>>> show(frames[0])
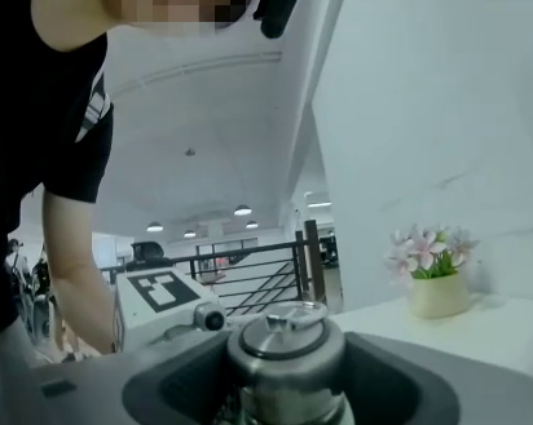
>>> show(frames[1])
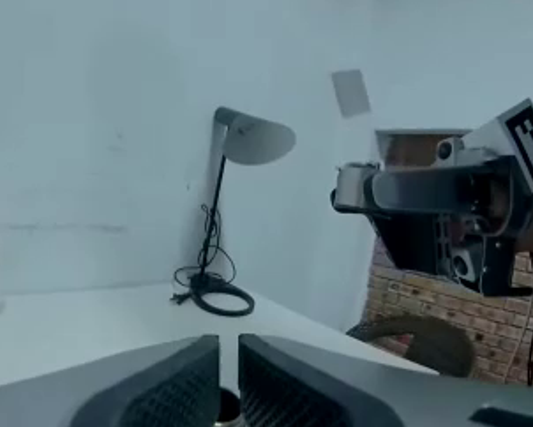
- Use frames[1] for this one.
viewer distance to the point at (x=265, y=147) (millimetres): 522
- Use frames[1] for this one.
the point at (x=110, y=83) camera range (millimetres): 456
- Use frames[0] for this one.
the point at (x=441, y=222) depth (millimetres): 411
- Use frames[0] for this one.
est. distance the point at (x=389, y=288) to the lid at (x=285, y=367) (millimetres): 819
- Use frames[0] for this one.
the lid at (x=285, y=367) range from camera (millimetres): 72
